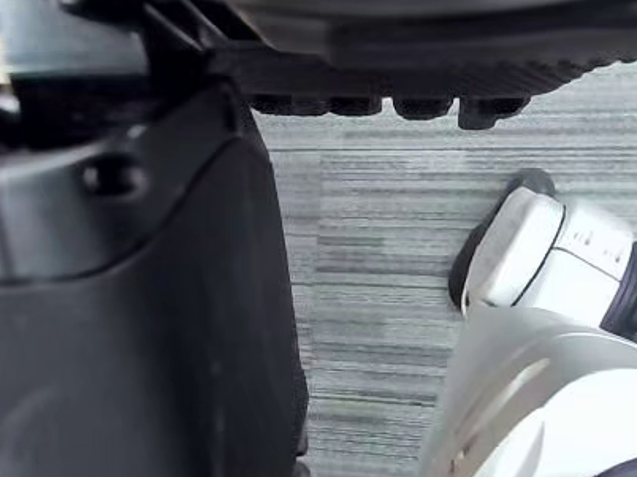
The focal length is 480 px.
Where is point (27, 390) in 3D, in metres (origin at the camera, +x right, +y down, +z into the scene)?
(-0.028, 0.015, 0.049)

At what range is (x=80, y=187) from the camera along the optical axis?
0.04m

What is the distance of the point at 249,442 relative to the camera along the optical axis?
0.07 metres

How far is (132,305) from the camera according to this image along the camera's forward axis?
49 mm

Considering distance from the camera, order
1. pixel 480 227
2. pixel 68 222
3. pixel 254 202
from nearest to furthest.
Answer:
pixel 68 222, pixel 254 202, pixel 480 227

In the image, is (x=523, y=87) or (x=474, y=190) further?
(x=474, y=190)

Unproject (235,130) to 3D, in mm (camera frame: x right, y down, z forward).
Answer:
(-11, -15, 64)

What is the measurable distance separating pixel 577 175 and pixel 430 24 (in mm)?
560

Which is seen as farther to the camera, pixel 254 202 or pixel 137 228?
pixel 254 202

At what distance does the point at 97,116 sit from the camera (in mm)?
51

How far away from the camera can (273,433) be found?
7.5 centimetres

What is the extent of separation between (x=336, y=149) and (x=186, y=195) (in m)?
0.58

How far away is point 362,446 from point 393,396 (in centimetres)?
6.9

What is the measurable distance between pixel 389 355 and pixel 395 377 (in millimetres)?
26

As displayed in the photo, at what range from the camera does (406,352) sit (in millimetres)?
570

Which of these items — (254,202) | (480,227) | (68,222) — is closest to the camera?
(68,222)

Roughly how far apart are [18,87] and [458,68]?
0.177 feet

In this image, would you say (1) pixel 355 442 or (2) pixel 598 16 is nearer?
(2) pixel 598 16

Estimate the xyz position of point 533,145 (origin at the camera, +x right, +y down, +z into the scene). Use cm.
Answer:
(25.7, -11.1, 54.8)

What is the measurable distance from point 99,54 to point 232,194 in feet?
0.07

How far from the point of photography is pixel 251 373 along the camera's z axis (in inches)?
2.68

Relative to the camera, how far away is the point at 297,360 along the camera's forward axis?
86mm

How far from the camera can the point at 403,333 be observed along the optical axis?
0.57 m
